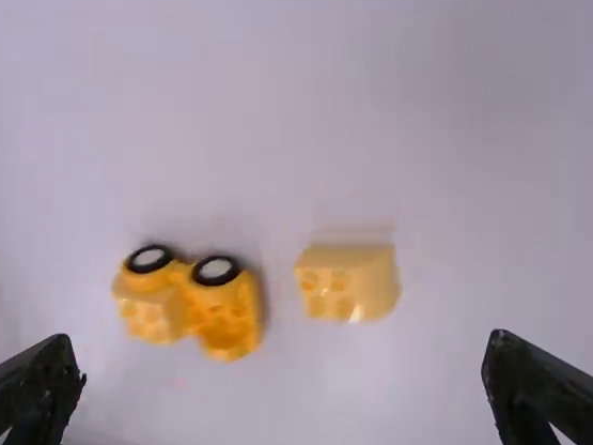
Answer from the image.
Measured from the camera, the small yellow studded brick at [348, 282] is 8 in away.
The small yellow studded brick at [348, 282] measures 2 in across.
